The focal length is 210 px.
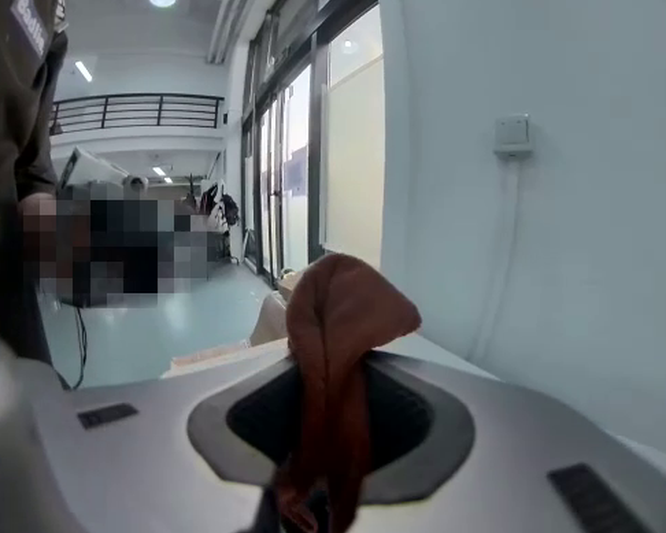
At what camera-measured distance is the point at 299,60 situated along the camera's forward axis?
1.358m

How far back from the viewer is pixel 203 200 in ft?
9.374

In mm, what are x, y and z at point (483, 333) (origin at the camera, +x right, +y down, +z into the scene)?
(366, 171, 438)

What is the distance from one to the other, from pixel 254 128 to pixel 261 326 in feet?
8.725

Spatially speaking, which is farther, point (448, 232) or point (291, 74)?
point (291, 74)

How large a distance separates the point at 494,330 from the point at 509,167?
370 mm

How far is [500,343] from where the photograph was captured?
0.402 m

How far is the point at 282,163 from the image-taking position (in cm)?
183.6

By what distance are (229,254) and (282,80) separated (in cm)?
263.5

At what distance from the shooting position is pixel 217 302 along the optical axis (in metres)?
2.065

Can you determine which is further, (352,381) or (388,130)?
(388,130)

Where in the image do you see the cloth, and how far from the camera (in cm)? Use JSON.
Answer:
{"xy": [346, 310], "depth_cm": 10.5}

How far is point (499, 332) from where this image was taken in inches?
15.93

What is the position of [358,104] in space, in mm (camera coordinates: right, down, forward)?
(163, -979, 1033)

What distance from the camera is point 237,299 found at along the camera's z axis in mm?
2161

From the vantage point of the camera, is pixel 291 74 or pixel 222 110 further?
pixel 222 110

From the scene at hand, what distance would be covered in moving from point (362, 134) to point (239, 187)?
265.4cm

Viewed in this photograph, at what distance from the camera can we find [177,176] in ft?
11.369
